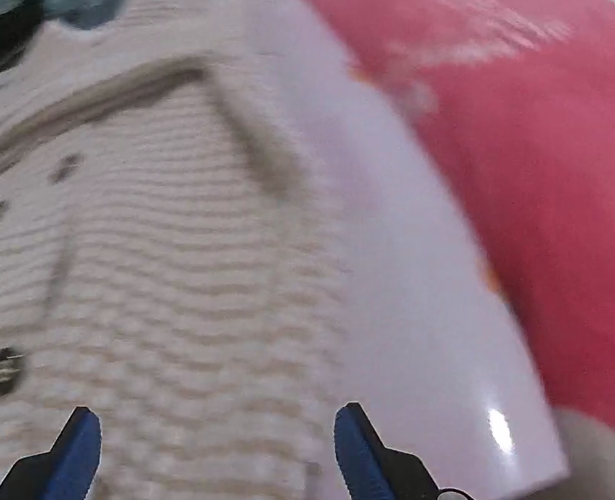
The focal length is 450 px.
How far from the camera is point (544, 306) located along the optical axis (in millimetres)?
182

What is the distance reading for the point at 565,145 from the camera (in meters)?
0.20

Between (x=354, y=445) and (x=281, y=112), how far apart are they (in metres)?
0.24

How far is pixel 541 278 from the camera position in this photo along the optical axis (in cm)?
18.7

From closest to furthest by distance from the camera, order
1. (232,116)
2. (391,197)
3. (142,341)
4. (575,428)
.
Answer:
1. (575,428)
2. (142,341)
3. (391,197)
4. (232,116)

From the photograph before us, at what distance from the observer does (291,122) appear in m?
0.29

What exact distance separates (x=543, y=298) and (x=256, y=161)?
0.18 m

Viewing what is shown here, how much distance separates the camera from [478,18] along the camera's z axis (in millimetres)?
320

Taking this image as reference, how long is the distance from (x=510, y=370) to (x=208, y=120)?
260 mm

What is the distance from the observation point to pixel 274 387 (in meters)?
0.17

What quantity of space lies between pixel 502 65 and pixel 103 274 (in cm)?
28.5

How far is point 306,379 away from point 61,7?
1.91 metres

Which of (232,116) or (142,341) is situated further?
(232,116)

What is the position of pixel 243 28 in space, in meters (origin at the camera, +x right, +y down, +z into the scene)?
(-0.050, -0.210, 0.383)

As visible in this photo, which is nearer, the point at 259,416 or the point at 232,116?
the point at 259,416

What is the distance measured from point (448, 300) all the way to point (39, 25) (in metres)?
1.46

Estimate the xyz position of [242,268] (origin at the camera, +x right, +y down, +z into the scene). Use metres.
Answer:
(-0.032, 0.009, 0.222)

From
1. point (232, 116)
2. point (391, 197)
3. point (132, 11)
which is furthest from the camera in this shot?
point (132, 11)

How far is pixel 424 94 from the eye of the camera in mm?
292

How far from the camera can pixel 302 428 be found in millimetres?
160

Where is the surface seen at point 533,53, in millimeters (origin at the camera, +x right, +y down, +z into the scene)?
(167, -141, 267)

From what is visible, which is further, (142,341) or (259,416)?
(142,341)

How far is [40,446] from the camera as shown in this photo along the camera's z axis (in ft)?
0.52
